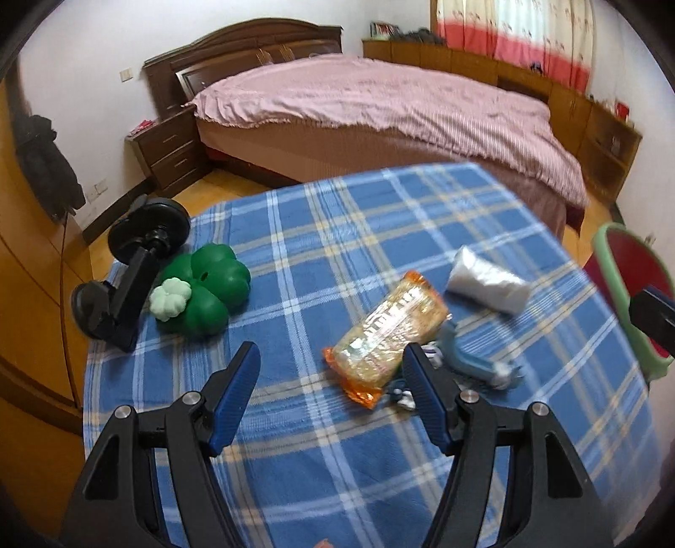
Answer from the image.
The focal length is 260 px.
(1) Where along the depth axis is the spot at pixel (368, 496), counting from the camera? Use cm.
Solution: About 11.5 centimeters.
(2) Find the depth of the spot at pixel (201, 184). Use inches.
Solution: I'd say 57.3 inches.
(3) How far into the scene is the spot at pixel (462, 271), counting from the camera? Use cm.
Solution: It's 18.5 centimeters away.
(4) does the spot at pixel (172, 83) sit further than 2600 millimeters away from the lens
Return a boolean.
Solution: false
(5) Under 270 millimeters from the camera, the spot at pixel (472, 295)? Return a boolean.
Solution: true
